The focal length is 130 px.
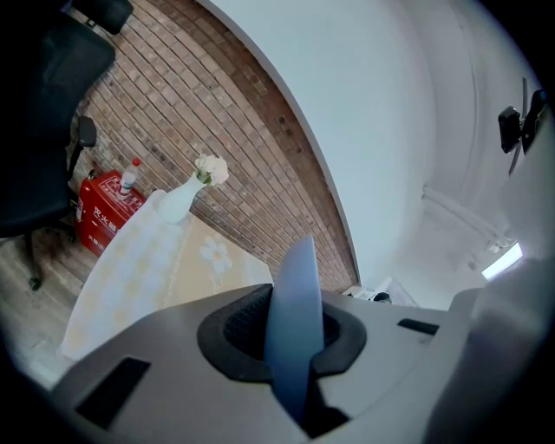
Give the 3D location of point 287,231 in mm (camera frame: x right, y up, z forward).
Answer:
(78, -73, 1074)

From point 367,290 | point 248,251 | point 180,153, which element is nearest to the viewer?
point 180,153

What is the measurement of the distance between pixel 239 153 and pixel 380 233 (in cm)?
171.1

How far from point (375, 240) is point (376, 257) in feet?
1.998

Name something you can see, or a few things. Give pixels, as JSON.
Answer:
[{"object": "plate", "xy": [293, 323]}]

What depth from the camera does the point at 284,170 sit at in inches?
30.86

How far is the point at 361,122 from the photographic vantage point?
586 mm

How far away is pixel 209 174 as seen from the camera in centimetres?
37.5

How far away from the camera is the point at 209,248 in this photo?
551 mm

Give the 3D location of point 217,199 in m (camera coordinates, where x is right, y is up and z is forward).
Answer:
(-0.373, 0.138, 0.754)

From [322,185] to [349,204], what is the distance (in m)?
0.253

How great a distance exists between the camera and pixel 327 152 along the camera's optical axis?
2.140 feet

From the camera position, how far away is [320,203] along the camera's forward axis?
1.019 m

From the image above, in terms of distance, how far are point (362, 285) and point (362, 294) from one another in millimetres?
758

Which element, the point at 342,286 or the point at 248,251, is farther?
the point at 342,286

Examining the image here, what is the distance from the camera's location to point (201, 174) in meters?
0.377

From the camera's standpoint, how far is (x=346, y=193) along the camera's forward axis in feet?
2.810

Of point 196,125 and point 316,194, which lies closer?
point 196,125
